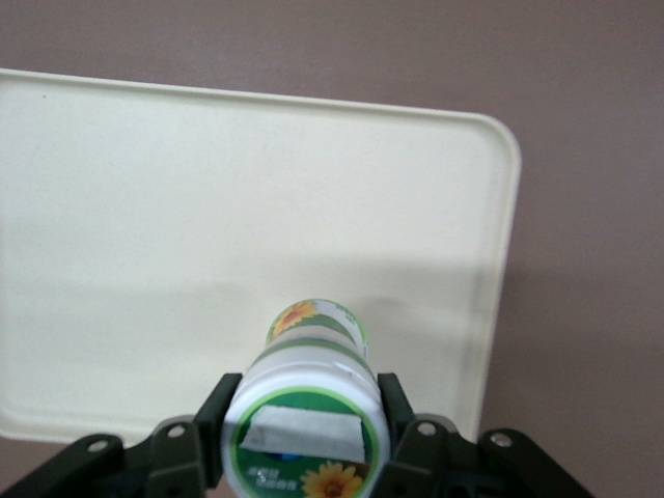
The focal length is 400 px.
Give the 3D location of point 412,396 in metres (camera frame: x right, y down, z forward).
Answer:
(0.058, 0.114, 0.308)

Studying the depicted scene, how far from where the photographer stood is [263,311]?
29.9cm

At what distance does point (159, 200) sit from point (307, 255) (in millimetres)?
113

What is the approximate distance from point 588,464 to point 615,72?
0.30 metres

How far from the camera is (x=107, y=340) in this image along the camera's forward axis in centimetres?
30.3

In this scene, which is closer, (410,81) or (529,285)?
(410,81)

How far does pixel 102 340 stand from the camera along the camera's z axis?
11.93 inches

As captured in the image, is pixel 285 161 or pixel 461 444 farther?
pixel 285 161

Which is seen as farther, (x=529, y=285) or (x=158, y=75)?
(x=529, y=285)

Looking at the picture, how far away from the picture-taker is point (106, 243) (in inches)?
11.46

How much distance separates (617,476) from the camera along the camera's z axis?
1.050 ft

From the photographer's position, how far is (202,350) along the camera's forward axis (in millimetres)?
304

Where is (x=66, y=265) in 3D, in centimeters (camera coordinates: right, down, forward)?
(-20.0, 1.2, 29.4)

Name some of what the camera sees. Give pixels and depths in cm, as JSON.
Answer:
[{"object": "cream-beige tray", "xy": [156, 208], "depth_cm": 28.7}, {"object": "green gum", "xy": [308, 399], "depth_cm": 12.1}]

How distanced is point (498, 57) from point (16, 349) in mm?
414

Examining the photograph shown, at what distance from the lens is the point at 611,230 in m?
0.29

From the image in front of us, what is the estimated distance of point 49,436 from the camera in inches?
12.46

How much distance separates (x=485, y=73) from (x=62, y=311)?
13.88 inches
